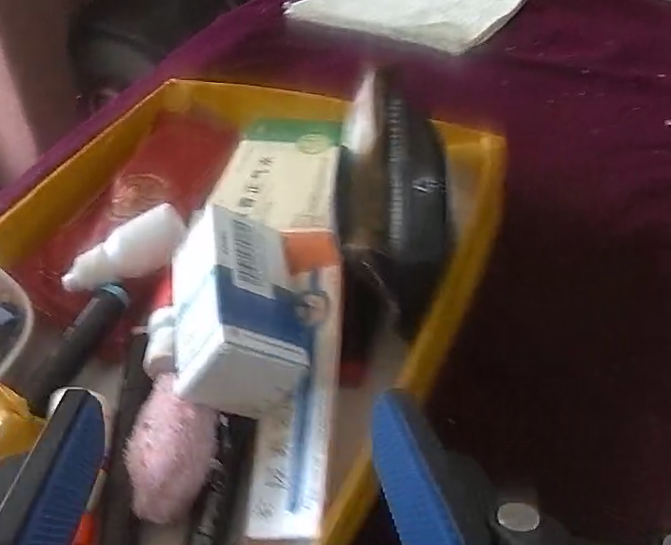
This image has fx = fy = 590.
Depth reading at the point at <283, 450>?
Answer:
202 millimetres
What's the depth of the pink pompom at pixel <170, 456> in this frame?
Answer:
189 millimetres
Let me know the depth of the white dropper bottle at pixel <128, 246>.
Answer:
252 millimetres
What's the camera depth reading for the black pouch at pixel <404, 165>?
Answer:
261 millimetres
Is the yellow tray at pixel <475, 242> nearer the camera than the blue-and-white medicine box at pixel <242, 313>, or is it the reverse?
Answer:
The blue-and-white medicine box
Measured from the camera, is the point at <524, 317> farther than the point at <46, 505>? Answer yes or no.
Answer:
Yes
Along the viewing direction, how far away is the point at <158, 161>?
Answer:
321 millimetres
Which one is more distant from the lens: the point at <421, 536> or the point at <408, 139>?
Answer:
The point at <408, 139>
